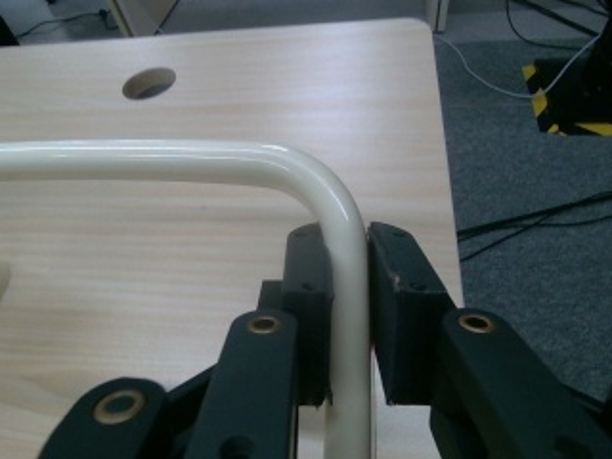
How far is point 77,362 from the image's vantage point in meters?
0.219

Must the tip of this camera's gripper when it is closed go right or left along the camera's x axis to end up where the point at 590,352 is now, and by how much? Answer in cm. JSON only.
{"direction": "right", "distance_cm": 56.0}

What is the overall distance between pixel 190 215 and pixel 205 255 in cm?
3.6

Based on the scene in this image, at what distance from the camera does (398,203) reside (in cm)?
25.6

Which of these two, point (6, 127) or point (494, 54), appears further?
point (494, 54)

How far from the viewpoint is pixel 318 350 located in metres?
0.076

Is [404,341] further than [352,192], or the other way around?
[352,192]

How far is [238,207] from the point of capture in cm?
27.1

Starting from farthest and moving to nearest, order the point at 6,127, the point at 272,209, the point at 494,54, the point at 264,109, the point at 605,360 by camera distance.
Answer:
the point at 494,54 > the point at 605,360 > the point at 6,127 > the point at 264,109 > the point at 272,209

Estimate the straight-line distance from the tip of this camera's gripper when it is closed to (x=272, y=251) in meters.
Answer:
0.137

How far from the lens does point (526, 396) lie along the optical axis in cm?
5.4

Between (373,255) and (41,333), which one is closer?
(373,255)

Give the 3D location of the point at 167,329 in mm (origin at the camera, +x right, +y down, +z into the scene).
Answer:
(-75, 54, 224)

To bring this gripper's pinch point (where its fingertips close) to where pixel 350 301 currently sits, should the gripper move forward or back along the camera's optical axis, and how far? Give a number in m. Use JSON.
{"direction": "back", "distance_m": 0.025}

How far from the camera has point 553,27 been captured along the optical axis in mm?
1483

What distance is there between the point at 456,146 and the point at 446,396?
4.025 feet

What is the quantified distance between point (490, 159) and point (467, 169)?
76 mm

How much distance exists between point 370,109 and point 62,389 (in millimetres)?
265

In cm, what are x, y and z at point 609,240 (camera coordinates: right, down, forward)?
(70.8, 2.4, 96.2)

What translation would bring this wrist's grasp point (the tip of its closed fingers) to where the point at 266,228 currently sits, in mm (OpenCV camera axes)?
(-33, -7, 145)

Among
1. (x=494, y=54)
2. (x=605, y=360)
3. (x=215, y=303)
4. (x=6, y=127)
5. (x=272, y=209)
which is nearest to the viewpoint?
(x=215, y=303)

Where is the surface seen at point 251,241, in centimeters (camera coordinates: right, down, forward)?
(-3.3, 0.8, 25.3)

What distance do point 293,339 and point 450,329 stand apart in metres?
0.026

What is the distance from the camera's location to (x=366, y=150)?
0.288 m

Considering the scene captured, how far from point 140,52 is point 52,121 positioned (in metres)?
0.114

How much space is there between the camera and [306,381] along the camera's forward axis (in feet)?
0.252

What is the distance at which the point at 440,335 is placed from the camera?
71mm
